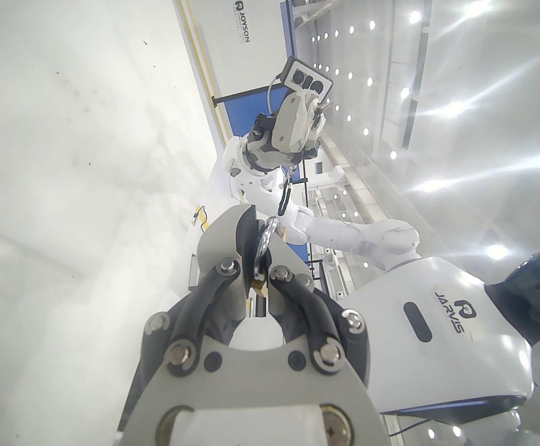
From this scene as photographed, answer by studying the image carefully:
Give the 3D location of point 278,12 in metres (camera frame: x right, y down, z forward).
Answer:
(0.187, -2.459, 2.204)

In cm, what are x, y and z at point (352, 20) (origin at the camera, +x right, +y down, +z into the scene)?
(254.9, -568.5, 523.3)

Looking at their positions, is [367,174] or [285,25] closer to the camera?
[285,25]

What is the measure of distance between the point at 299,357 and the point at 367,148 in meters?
7.524

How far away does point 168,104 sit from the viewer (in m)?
0.396

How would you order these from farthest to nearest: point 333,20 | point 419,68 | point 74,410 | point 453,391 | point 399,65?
1. point 333,20
2. point 399,65
3. point 419,68
4. point 453,391
5. point 74,410

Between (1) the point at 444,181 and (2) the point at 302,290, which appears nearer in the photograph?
(2) the point at 302,290

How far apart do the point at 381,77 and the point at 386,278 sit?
21.589ft

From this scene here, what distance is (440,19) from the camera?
10.216 feet

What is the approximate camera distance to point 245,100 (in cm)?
287.2

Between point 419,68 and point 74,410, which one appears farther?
point 419,68

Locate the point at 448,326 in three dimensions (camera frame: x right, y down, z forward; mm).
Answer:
(314, 174, 317)

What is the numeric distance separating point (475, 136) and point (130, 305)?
5141 millimetres

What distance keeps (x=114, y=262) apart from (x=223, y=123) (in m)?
3.318

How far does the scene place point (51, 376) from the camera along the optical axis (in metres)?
0.148

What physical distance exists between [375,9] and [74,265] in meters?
7.385

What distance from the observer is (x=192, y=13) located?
2.261 m

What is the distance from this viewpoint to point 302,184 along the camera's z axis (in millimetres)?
3824

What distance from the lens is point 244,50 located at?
2.477 meters

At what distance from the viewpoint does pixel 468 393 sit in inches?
10.72

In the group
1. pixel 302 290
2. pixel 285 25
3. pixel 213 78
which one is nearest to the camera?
pixel 302 290

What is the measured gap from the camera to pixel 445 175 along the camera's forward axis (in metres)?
3.969

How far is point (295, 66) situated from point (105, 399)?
0.449 m
